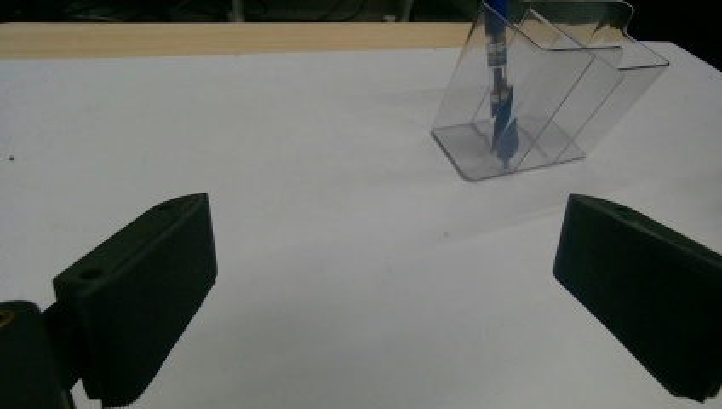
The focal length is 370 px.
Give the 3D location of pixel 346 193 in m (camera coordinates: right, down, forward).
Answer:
(-0.010, -0.007, 0.239)

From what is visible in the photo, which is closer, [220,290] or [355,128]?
[220,290]

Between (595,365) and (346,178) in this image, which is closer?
(595,365)

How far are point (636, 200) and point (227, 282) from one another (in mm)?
300

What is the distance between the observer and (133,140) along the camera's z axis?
0.779 feet

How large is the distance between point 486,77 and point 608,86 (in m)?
0.077

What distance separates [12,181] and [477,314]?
26.6 cm

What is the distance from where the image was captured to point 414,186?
254 mm

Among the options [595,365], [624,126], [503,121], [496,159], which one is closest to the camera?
[595,365]

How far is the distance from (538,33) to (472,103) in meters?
0.062

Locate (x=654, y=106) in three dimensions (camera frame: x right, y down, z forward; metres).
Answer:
(0.311, -0.104, 0.388)

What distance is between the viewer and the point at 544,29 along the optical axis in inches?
9.58

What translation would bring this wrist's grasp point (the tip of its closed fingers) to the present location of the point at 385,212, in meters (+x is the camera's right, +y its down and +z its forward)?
(0.006, -0.003, 0.121)

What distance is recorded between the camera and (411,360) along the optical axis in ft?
0.584

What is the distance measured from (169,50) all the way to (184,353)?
292 mm

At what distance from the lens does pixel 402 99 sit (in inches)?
12.50

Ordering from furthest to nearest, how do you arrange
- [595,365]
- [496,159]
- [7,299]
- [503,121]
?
[496,159] > [503,121] > [595,365] > [7,299]

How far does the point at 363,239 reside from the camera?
0.717 feet

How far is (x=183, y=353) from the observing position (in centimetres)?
16.3

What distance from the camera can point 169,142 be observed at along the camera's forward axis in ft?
0.794

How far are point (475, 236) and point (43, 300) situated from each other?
0.751 ft

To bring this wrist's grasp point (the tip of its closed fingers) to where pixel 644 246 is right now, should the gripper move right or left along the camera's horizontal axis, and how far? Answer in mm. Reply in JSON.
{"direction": "right", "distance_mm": 48}

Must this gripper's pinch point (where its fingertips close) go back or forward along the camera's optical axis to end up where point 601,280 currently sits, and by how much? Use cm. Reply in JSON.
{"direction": "back", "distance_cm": 2.8}

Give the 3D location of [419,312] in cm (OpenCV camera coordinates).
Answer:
(3.1, 5.7, 19.5)

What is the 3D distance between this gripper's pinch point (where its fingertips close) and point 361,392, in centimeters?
9.3

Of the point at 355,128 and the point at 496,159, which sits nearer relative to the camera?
the point at 496,159

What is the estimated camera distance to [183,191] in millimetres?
219
